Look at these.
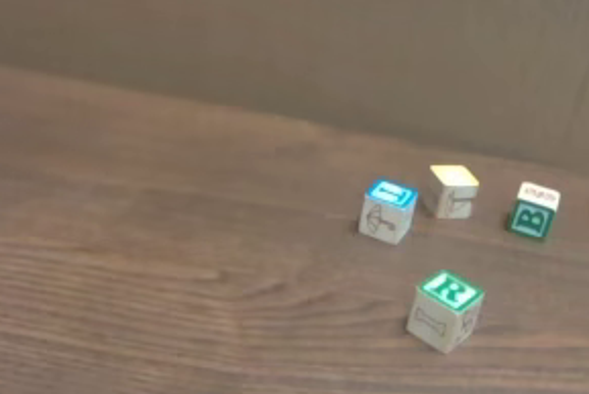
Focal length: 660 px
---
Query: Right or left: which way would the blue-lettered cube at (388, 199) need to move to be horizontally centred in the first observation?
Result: left
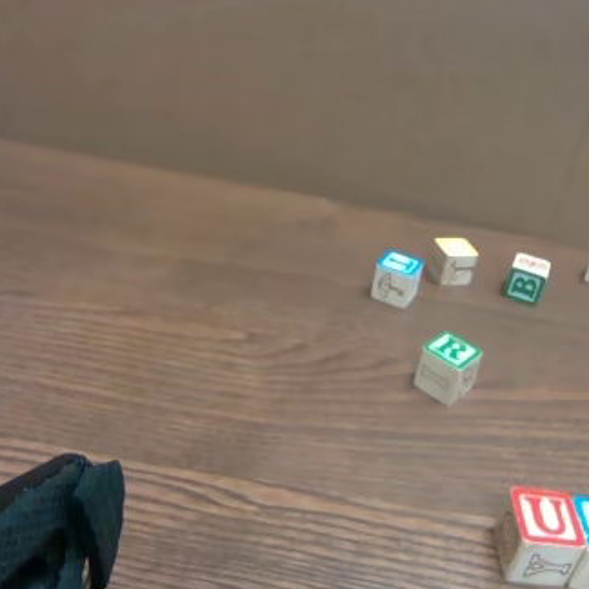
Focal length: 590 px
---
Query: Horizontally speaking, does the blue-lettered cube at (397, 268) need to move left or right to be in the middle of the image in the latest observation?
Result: left
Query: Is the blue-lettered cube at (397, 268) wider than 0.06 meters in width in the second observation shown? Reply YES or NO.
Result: NO
